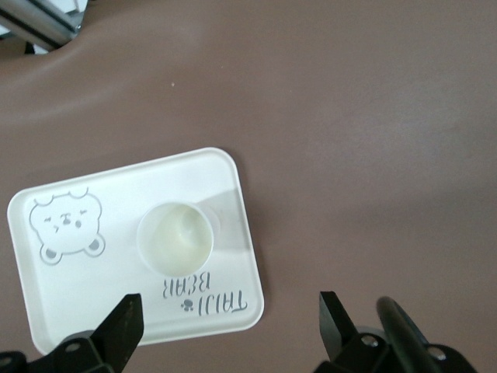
Input: Does the cup have a width larger than 4 cm?
[A] No
[B] Yes
Output: B
Input: Tell me the distance between the tray at (76, 272) and the cup at (175, 237).
[A] 3.0 cm
[B] 14.4 cm
[C] 6.6 cm
Output: B
